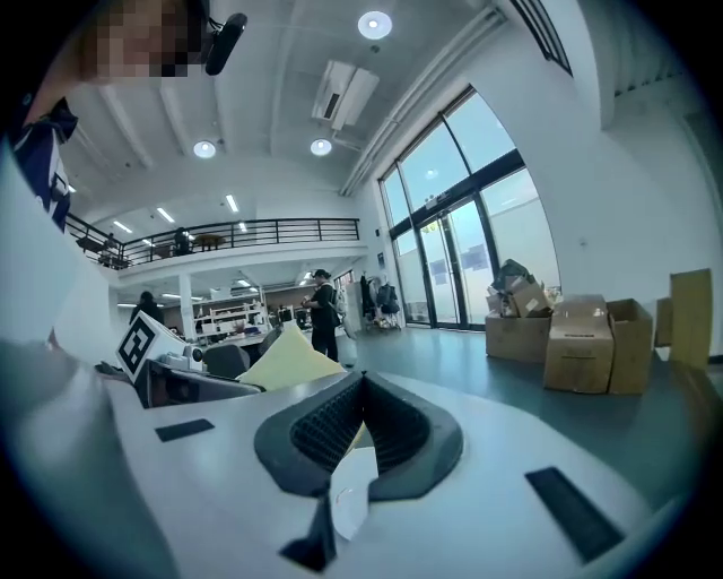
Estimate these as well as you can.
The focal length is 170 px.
The spot at <462, 305> is how far from the camera in centimeters?
305 cm
Relative to the camera, is the spot at <427, 183> nearer than the spot at <269, 187>?
yes
What is the Euclidean distance between the spot at <427, 183> and the spot at <226, 215> in centimeters?
758 cm
Looking at this photo, what's the depth of the spot at <231, 356> in centimeters?
120 cm
For the spot at <226, 215> and the spot at <284, 139>, whose distance to the camera is larger?
the spot at <226, 215>
